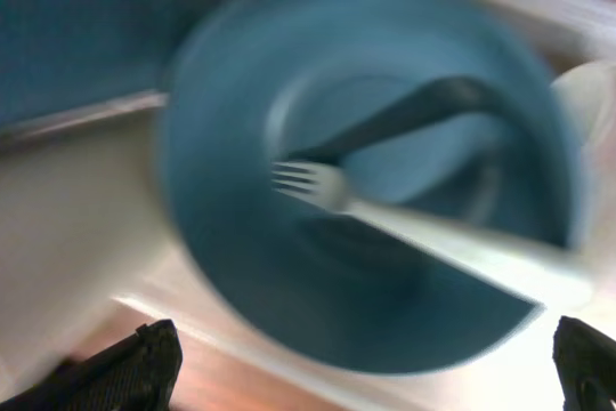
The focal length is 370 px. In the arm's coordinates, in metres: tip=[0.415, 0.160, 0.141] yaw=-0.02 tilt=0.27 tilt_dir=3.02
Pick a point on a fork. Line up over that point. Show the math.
Fork: pixel (533, 270)
Spot straight below the gripper: (405, 219)
Offset right in the picture ≈ 0.049 m
Offset up in the picture ≈ -0.002 m
Picture right, in the arm's axes = (cos(yaw), sin(yaw)) = (cos(-0.02), sin(-0.02)) = (1.000, -0.020)
Picture up, in the arm's axes = (-sin(yaw), cos(yaw)) = (0.020, 1.000)
Move = offset right × picture right + offset up × picture up = 0.049 × (1.000, -0.020) + (-0.002) × (0.020, 1.000) = (0.049, -0.003) m
New position = tip + move = (0.415, 0.160) + (0.049, -0.003) = (0.464, 0.157) m
Distance to move = √(0.049² + (-0.003)²) = 0.049 m
Lined up before moving (within 0.02 m)? 0.049 ≥ 0.02, so no
